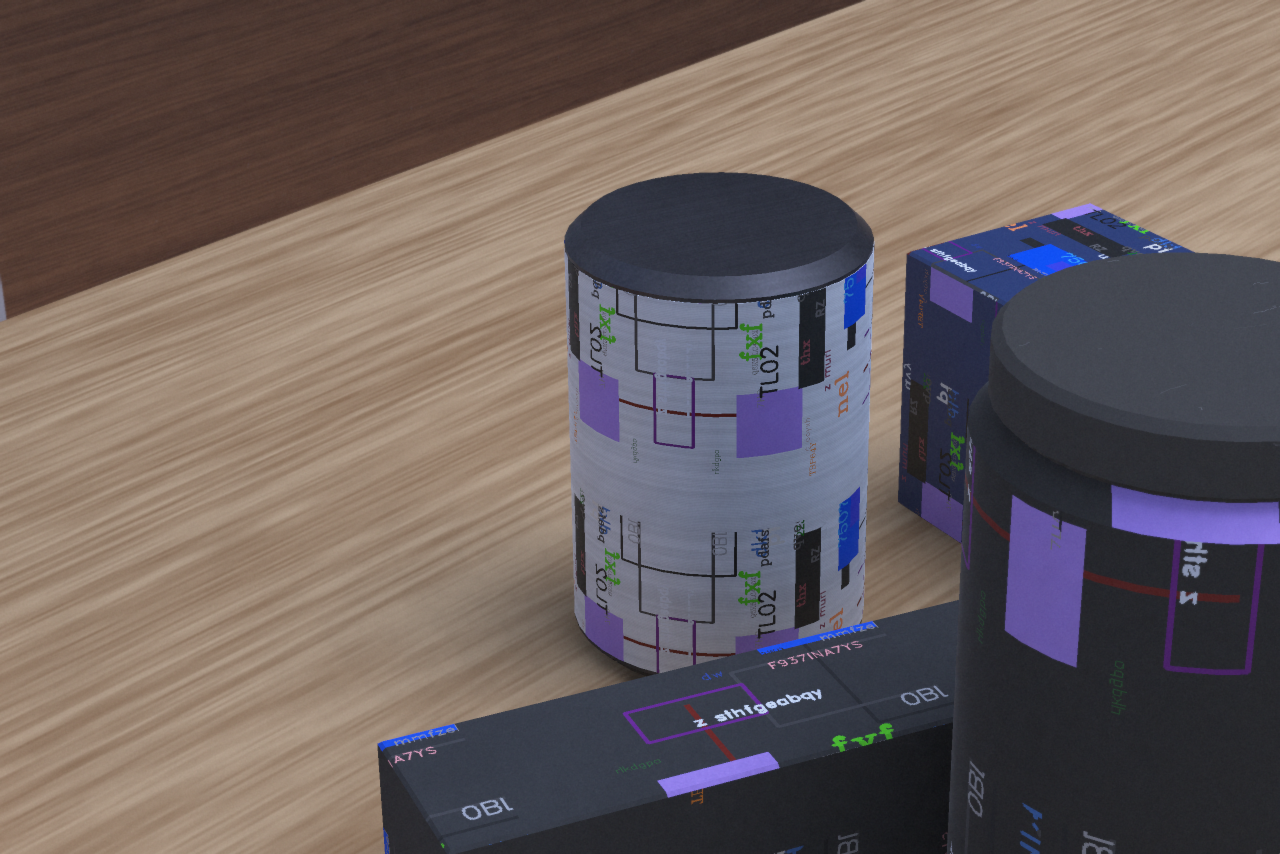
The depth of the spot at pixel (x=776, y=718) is 55 centimeters.
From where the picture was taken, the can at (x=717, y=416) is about 60 centimeters away.
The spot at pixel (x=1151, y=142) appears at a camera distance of 98 centimeters.
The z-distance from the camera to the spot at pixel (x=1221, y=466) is 44 centimeters.
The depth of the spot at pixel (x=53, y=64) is 297 centimeters.
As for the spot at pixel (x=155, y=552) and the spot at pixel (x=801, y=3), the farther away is the spot at pixel (x=801, y=3).
